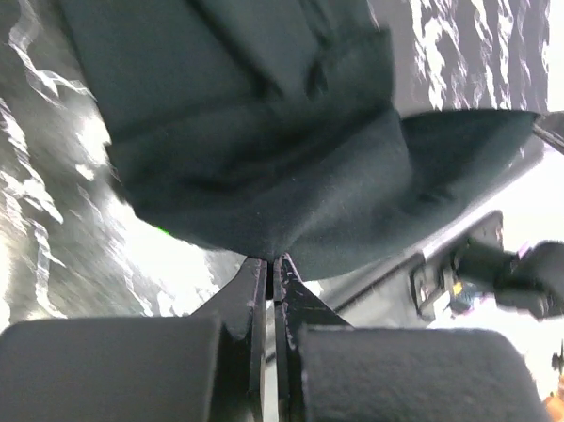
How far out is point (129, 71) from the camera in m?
0.242

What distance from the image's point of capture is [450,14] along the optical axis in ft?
1.320

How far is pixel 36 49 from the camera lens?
0.214m

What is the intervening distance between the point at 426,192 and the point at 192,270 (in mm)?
189

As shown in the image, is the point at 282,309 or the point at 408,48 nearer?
the point at 282,309

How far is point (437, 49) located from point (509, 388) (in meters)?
0.446

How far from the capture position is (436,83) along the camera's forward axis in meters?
0.413

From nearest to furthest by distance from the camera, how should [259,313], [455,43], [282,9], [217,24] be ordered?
1. [259,313]
2. [217,24]
3. [282,9]
4. [455,43]

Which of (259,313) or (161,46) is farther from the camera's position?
(161,46)

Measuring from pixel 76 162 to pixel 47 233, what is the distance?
2.01 inches

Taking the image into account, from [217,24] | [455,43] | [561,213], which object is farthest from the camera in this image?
[561,213]

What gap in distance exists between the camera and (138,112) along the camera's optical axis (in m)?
0.250

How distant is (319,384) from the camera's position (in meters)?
0.031

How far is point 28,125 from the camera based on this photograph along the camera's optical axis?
0.220 m

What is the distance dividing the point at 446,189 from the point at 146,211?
0.208m

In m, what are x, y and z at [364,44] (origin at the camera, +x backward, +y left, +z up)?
(-0.337, -0.076, 0.153)

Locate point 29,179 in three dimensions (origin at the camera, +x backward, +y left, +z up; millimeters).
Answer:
(-226, 159, 20)

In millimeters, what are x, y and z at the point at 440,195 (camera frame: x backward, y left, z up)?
(-250, -107, 10)

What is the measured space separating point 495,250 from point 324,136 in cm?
32.0

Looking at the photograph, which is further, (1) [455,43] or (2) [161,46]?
(1) [455,43]

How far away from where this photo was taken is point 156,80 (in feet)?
0.829

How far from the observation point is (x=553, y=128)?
253mm

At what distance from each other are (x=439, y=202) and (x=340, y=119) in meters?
0.117
